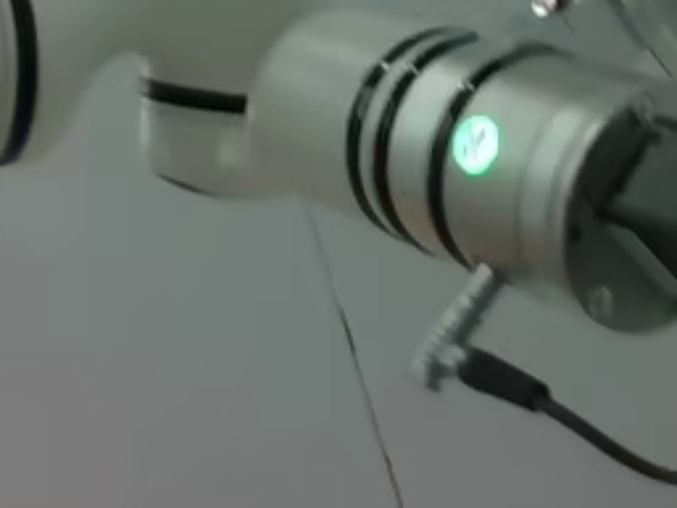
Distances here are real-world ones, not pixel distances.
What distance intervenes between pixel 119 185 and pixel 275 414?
9.46 inches

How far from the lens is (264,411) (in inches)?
55.41

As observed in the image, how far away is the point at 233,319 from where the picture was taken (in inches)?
54.90

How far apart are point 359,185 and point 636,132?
9.2 centimetres

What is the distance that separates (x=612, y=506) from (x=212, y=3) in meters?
0.966

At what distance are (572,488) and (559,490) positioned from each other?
0.038 feet

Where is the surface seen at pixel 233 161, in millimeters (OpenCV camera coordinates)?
(-36, -31, 542)

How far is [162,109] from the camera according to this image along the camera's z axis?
0.545 metres

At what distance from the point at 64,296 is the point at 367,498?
1.037 ft

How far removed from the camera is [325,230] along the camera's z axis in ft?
4.513

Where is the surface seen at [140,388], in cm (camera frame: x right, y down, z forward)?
(-17.0, 11.5, 140.7)

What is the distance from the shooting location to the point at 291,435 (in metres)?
1.410

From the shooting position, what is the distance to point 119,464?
1.419m

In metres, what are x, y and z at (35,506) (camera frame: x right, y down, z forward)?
(-0.260, 0.217, 1.426)

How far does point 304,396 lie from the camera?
4.606 feet

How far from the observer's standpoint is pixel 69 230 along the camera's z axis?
1385 mm

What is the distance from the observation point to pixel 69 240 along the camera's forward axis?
138.6 cm

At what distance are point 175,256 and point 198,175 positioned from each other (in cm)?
83.8
